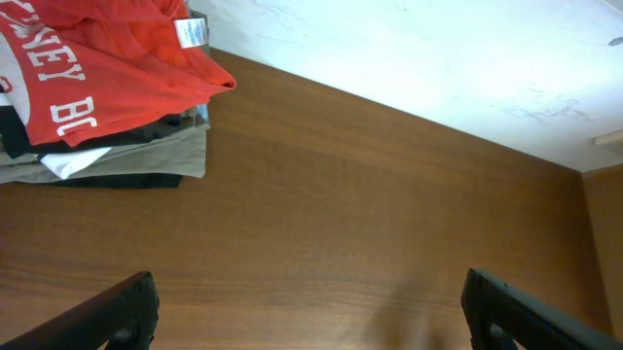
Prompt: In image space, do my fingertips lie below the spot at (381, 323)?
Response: no

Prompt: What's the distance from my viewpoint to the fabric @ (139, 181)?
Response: 44.0 cm

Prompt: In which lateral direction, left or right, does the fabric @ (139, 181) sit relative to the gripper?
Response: left

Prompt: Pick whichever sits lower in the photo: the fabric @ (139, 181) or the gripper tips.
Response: the gripper tips

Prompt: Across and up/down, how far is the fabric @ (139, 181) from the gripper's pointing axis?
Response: 24.2 cm left, then 12.8 cm down

